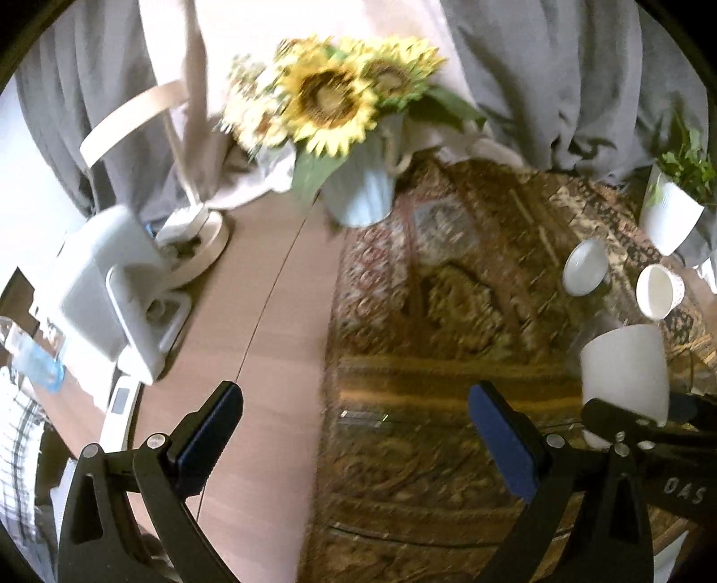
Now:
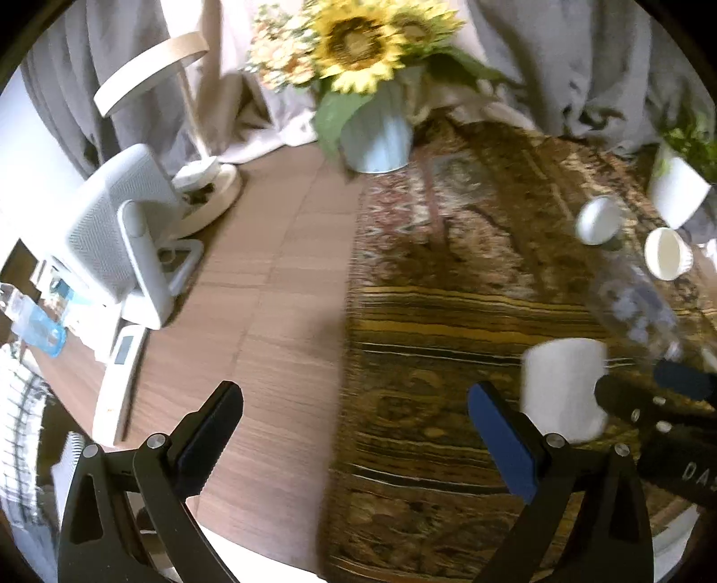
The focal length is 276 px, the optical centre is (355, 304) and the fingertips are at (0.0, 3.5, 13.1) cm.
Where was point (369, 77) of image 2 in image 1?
[342, 138]
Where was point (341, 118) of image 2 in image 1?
[317, 179]
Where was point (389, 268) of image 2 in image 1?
[365, 336]
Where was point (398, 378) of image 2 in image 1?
[371, 446]
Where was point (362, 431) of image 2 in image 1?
[337, 492]
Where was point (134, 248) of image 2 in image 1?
[123, 313]
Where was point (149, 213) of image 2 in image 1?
[135, 277]
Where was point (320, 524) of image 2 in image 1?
[299, 569]
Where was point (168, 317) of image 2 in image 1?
[159, 373]
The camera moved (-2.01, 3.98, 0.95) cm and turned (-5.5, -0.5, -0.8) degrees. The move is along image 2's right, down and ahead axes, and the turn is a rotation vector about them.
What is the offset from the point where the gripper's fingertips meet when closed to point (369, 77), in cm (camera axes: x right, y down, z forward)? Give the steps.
Same point in image 1: (342, 138)
Lens distortion: too large to triangulate
Estimated depth ~ 18.9 cm
Right of the camera ~ 1.3 cm
Down from the camera ~ -20.8 cm
From the fingertips = (right, down, depth) - fingertips = (1.3, -20.8, 18.9) - (0.0, 3.5, 13.1) = (1.3, -24.3, 5.8) cm
Is that point where the fingertips would close? no
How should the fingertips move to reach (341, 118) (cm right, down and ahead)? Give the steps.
Same point in image 1: (317, 179)
Lens distortion: too large to triangulate
Estimated depth ~ 22.5 cm
Right of the camera ~ -1.3 cm
Down from the camera ~ -18.2 cm
From the fingertips = (right, down, depth) - fingertips = (-1.3, -18.2, 22.5) - (0.0, 3.5, 13.1) = (-1.3, -21.7, 9.4) cm
Is that point where the fingertips would close? no
